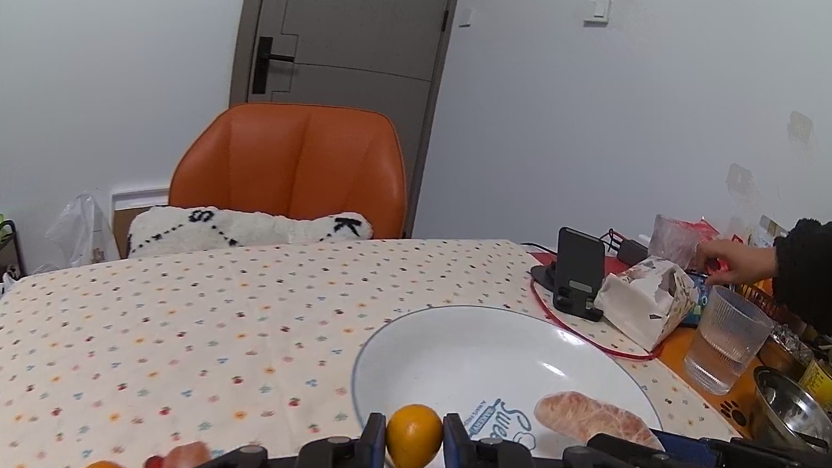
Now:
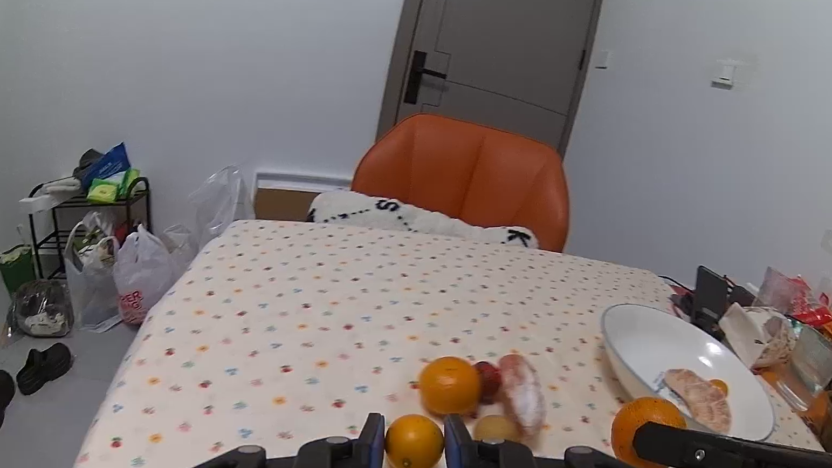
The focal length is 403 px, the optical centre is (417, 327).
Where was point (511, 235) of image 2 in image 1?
[338, 224]
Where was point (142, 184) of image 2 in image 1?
[8, 228]
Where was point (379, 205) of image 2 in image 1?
[192, 217]
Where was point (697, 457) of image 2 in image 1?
on the gripper
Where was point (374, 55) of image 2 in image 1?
[218, 49]
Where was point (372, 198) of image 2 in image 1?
[186, 211]
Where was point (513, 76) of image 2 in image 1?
[368, 48]
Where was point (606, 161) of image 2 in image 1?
[475, 123]
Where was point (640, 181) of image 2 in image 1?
[511, 138]
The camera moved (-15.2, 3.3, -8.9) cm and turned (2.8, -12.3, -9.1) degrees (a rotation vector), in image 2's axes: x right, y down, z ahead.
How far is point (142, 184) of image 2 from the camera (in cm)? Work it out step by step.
Same point in image 1: (8, 228)
Lens distortion: too large to triangulate
Depth by eye ≈ 137.8 cm
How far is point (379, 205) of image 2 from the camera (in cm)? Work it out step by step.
Same point in image 1: (192, 217)
Lens distortion: too large to triangulate
Depth by eye ≈ 80.2 cm
